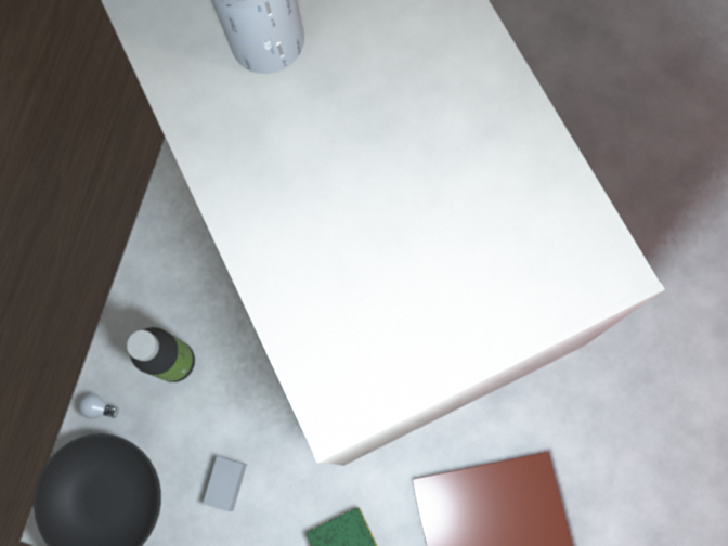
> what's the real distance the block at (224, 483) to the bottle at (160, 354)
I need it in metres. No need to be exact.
0.17
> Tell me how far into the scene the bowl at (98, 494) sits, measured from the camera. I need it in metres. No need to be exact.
0.99
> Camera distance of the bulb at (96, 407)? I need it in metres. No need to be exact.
0.99
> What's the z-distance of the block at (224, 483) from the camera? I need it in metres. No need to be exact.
0.96
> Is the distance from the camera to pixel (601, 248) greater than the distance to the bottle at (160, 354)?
No.
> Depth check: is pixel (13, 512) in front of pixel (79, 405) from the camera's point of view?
No.
